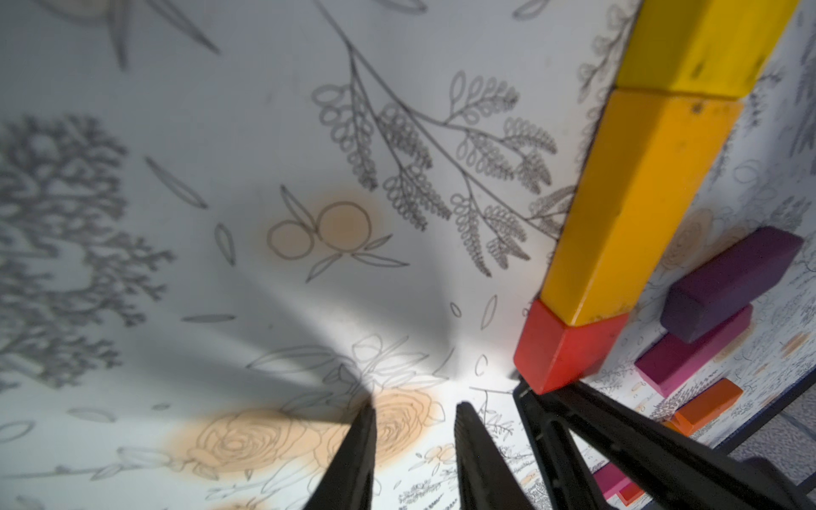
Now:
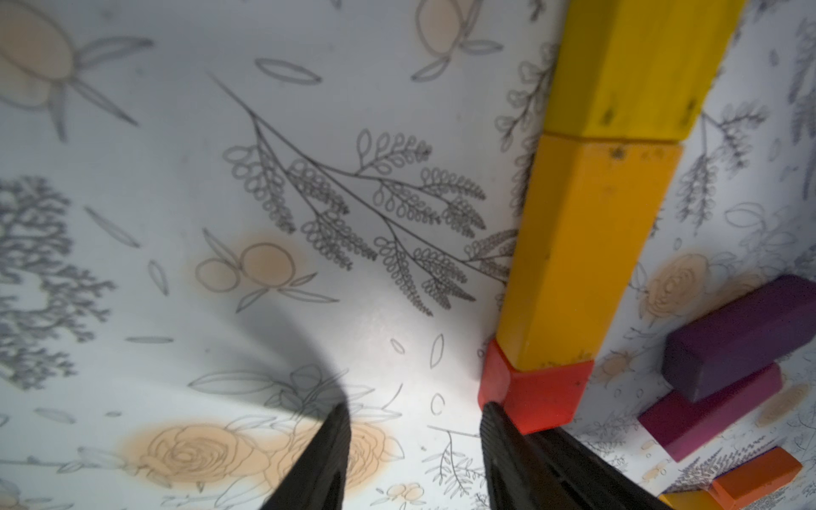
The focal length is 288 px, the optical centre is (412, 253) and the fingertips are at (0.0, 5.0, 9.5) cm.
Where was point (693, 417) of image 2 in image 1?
[684, 357]
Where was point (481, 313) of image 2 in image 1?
[532, 272]
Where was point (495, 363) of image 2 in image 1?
[541, 321]
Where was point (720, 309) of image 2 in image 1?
[713, 259]
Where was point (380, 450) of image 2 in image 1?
[425, 415]
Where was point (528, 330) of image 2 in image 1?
[585, 287]
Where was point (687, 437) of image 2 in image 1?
[677, 375]
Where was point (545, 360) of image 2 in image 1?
[594, 314]
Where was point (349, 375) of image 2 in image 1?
[407, 342]
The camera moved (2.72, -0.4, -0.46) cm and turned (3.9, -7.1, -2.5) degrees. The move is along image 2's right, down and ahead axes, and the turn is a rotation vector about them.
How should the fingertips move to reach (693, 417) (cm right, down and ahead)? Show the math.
Same point in image 1: (684, 357)
Lens distortion: small
With the camera's turn undone = (684, 357) rotated by (-3.9, 7.1, 2.5) degrees = (765, 412)
Parallax in x = 765 - 693 = 72 px
Pixels from centre = 765 - 412 = 353 px
Depth = (focal length · move right - pixels from centre · move ahead) / parallax = (288 · 2.72 - 353 · (-0.46)) / 72 = (783.36 - (-162.38)) / 72 = 945.74 / 72 = 13.1 cm
Right of the camera ≈ 12.9 cm
Down from the camera ≈ 7.0 cm
From the fingertips = (right, down, depth) - fingertips = (12.9, 7.0, 13.1) - (0.0, 5.0, 9.5) = (12.9, 2.0, 3.6) cm
Between the fingers? no
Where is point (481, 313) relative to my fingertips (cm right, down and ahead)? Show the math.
Same point in image 1: (532, 272)
Lens distortion: small
With the camera's turn undone = (532, 272) rotated by (-3.9, 7.1, 2.5) degrees = (576, 300)
Parallax in x = 576 - 481 = 95 px
Pixels from centre = 576 - 412 = 164 px
Depth = (focal length · move right - pixels from centre · move ahead) / parallax = (288 · 2.72 - 164 · (-0.46)) / 95 = (783.36 - (-75.44)) / 95 = 858.8 / 95 = 9.0 cm
Right of the camera = (x - centre x) · depth / focal length = (481 - 412) · 9.0 / 288 = 2.2 cm
Down from the camera = (y - centre y) · depth / focal length = (313 - 253) · 9.0 / 288 = 1.9 cm
From the fingertips = (right, down, depth) - fingertips = (2.2, 1.9, 9.0) - (0.0, 5.0, 9.5) = (2.2, -3.1, -0.5) cm
Between the fingers? no
